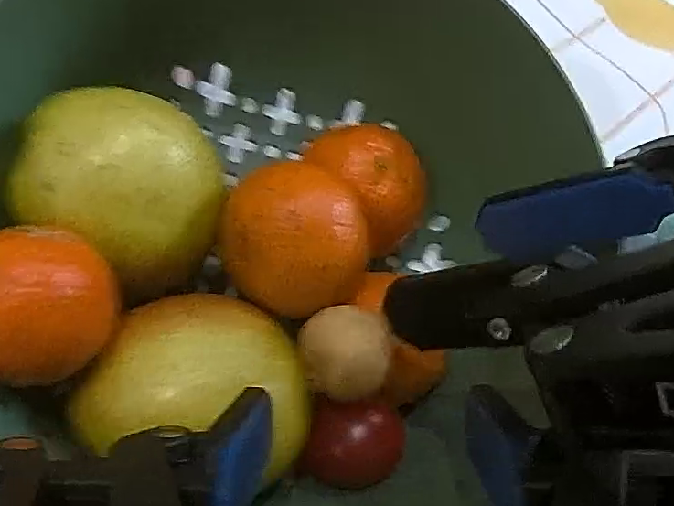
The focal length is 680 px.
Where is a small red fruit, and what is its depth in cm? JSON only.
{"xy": [351, 444], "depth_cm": 17.0}
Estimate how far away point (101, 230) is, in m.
0.17
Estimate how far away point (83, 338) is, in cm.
14.6
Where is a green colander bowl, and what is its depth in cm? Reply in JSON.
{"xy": [511, 32], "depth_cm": 19.3}
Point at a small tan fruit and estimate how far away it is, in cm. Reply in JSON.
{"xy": [347, 352], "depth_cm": 16.9}
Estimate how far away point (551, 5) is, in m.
0.30
